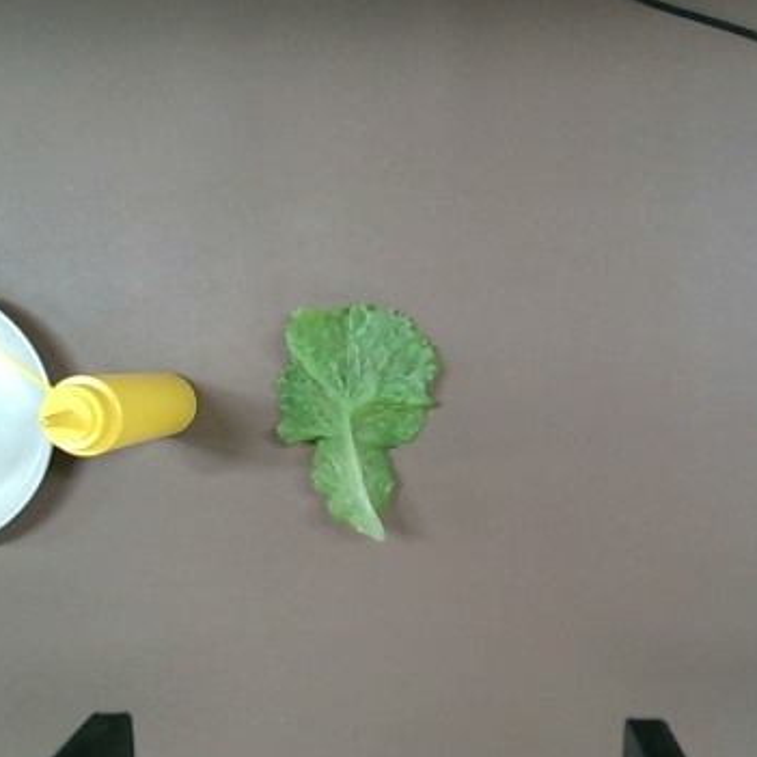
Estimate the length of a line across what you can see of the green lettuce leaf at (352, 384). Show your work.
Physical span: about 13.9 cm
Edge pixels: (315, 489), (380, 308)
Span in pixels = sqrt((380 - 315)^2 + (489 - 308)^2) = 192 px
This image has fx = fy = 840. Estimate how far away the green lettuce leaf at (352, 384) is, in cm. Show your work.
Distance from the camera = focal length * physical span / span in pixels = 840 * 13.9 / 192 = 60.8 cm
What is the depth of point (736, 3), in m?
0.580
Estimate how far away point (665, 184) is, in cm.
59.3
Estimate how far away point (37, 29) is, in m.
0.608
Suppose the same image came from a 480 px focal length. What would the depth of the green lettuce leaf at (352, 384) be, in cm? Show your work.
Distance from the camera = focal length * physical span / span in pixels = 480 * 13.9 / 192 = 34.8 cm
